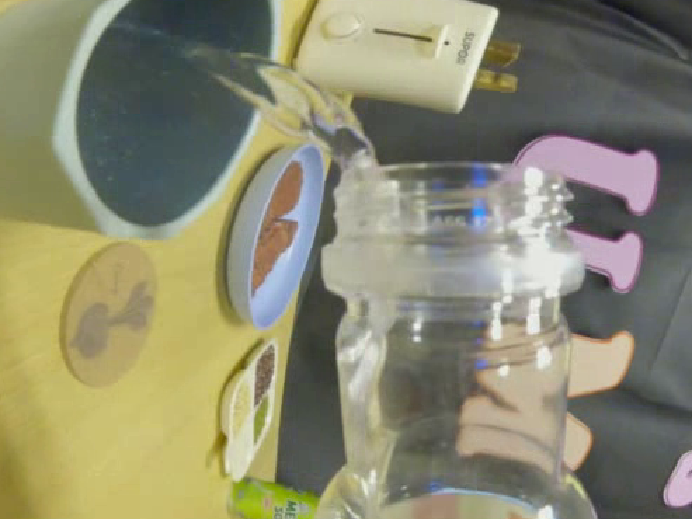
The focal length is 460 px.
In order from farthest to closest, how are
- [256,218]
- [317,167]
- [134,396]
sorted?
1. [317,167]
2. [256,218]
3. [134,396]

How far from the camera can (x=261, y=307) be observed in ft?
1.433

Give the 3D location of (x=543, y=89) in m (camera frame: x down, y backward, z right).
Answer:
(-0.416, -0.812, 0.357)

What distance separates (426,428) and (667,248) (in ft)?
3.205

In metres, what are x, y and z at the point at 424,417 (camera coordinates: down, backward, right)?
(0.030, -0.072, 0.013)

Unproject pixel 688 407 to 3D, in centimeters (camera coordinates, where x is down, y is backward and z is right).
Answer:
(36.7, -80.6, 79.7)

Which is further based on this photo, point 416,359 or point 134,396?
point 134,396

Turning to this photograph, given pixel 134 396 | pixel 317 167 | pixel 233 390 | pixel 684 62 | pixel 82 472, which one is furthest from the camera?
pixel 684 62

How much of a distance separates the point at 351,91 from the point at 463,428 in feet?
1.279

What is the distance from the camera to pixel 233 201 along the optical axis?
0.364 meters

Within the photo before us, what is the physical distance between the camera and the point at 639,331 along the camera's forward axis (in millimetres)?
809

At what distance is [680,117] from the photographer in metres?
0.782

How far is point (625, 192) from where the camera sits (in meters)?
0.806

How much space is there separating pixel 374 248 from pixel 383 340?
0.017 metres

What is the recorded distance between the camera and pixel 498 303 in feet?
0.216

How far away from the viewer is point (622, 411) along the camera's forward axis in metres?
0.816

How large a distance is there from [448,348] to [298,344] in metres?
0.804

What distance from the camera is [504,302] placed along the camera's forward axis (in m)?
0.066

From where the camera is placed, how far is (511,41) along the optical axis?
802 millimetres

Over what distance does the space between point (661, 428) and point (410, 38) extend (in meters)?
1.049

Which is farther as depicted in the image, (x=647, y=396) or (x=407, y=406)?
(x=647, y=396)

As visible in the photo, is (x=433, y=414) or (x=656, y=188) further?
(x=656, y=188)

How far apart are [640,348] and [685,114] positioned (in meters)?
0.631
